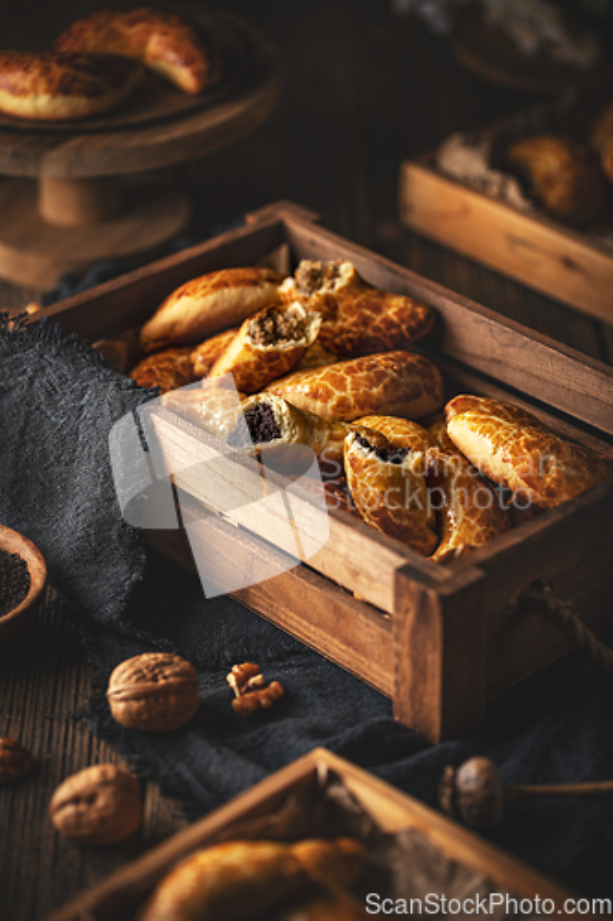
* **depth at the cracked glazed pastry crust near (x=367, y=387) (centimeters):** 69.1
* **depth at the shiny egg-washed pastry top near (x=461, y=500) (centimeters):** 63.8
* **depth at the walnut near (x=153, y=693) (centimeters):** 62.1
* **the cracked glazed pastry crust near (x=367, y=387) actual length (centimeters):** 8.7
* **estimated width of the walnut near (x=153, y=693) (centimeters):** 3.5
